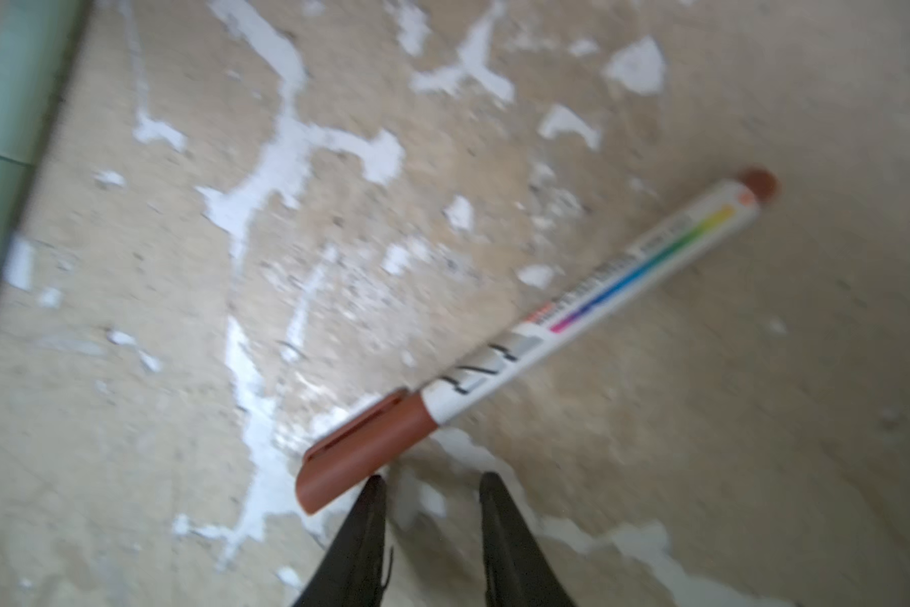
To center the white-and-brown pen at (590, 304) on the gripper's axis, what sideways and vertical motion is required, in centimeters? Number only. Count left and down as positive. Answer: (-4.2, -4.8)
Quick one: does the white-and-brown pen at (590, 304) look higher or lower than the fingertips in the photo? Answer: higher
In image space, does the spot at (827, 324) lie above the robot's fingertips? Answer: yes
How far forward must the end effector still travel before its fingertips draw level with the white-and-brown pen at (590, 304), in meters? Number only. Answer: 0.017
